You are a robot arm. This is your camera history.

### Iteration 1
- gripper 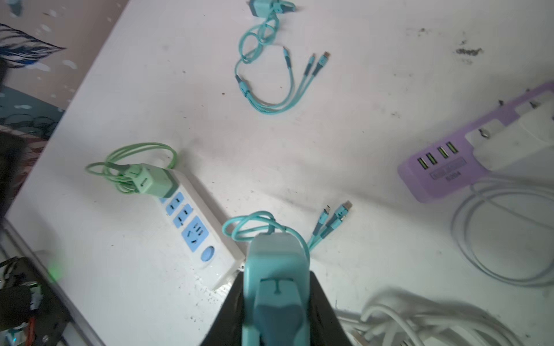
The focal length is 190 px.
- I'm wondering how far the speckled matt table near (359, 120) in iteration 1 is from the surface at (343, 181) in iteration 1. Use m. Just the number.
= 0.083

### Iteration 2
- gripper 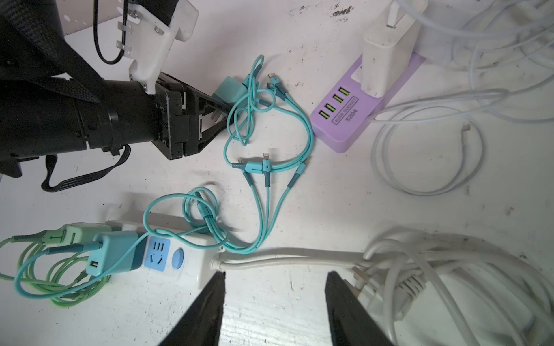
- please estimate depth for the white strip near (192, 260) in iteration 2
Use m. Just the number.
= 0.216
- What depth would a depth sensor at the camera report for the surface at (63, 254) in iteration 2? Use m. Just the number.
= 0.329

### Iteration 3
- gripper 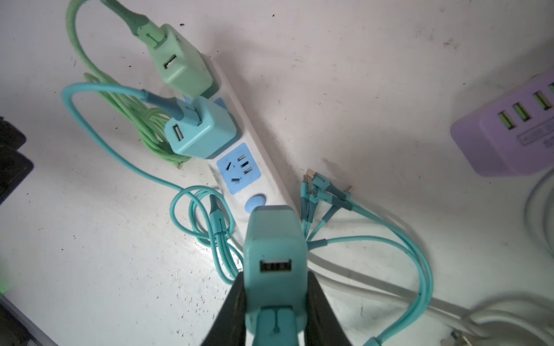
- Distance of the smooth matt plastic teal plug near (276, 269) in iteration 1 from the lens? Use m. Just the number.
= 0.074
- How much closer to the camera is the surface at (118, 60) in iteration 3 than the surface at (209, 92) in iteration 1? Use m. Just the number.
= 0.109

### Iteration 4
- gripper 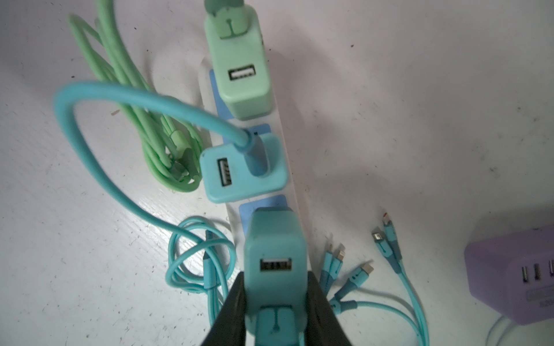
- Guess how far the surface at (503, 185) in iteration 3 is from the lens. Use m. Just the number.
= 0.154
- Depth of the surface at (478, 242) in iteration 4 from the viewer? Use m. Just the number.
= 0.173
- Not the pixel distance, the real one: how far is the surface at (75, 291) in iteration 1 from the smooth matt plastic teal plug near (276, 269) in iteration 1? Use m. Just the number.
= 0.475
